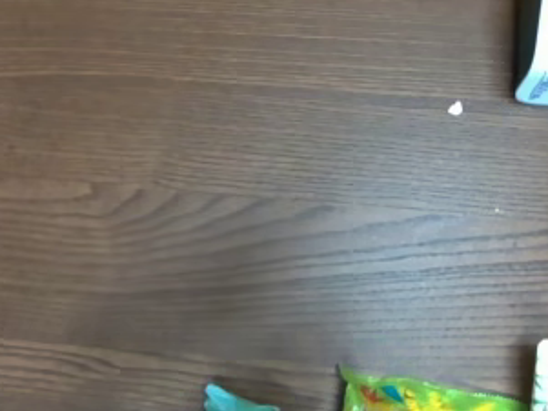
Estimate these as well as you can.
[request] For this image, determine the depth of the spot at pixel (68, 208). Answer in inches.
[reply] 18.3 in.
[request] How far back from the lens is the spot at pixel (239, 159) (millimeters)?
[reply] 462 mm.
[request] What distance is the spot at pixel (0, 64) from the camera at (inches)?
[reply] 19.1 in.
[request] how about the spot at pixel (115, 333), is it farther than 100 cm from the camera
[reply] No.
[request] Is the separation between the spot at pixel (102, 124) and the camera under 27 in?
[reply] Yes.
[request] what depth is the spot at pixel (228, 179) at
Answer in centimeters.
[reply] 46.0 cm.
